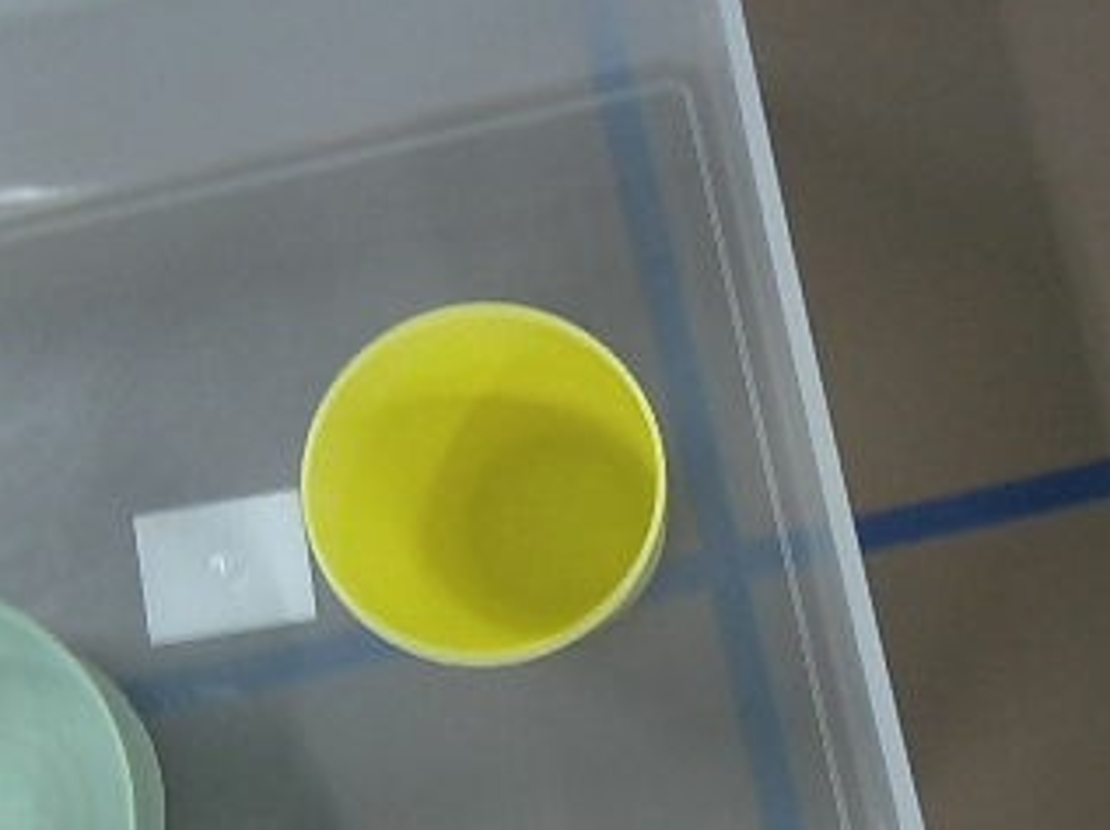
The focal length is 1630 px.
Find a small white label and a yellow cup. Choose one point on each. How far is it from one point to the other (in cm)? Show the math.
Small white label: pixel (218, 562), depth ≈ 42.4 cm
Yellow cup: pixel (484, 464), depth ≈ 41.6 cm
Difference in the image plane ≈ 7.5 cm
Depth difference = 42.4 - 41.6 = 0.8 cm
Distance = √(difference in the image plane² + depth difference²) = √(7.5² + 0.8²) = 7.5 cm
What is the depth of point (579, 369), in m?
0.36
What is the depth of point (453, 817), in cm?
41.6
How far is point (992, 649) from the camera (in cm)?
41.0
